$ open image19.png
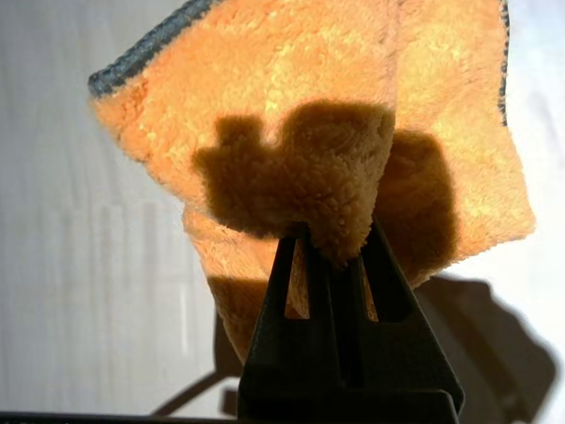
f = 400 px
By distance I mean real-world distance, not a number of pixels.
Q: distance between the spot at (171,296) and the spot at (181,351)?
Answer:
3cm.
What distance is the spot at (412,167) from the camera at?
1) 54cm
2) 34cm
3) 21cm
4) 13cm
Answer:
4
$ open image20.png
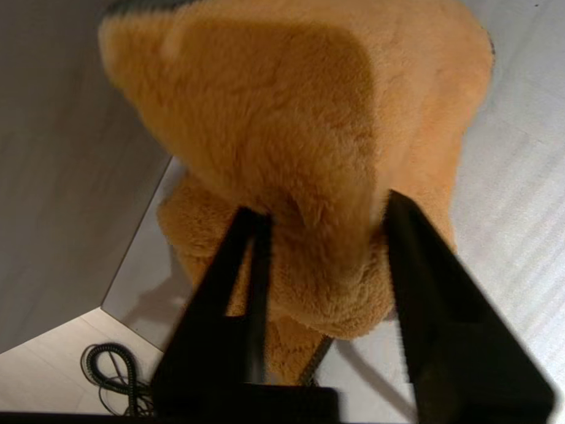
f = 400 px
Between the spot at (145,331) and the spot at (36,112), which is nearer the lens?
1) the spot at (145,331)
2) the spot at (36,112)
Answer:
2
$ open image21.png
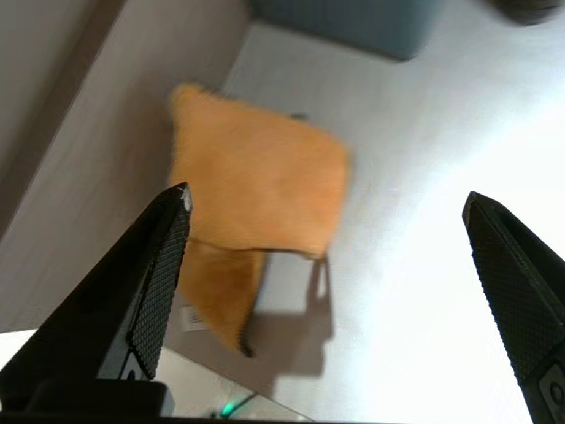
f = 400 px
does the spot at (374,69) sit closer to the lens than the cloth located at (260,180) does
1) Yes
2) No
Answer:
2
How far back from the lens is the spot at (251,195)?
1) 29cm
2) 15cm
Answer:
1
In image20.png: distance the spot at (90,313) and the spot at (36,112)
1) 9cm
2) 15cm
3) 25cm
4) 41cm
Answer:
2
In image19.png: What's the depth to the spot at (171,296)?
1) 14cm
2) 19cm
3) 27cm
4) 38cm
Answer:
2
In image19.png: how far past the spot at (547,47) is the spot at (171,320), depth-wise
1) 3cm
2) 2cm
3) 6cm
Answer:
1
